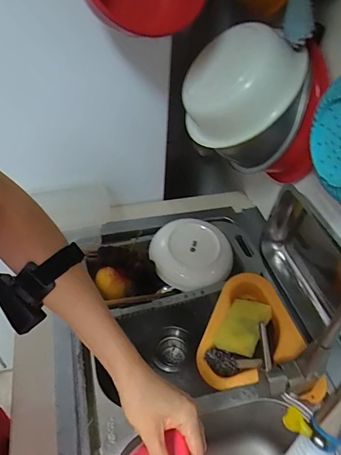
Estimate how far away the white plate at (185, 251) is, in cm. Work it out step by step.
Edges: (148, 255), (233, 255)
Actual size ≈ 19.9 cm
Apparent size = 233 - 148 = 85 px
Focal length ≈ 360 px
Distance from the camera = focal length × actual size / apparent size = 360 × 19.9 / 85 = 84.3 cm
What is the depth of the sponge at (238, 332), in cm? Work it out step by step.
Edges: (255, 300), (230, 352)
Actual size ≈ 11.1 cm
Apparent size = √((255 - 230)² + (352 - 300)²) = 58 px
Distance from the camera = focal length × actual size / apparent size = 360 × 11.1 / 58 = 68.9 cm
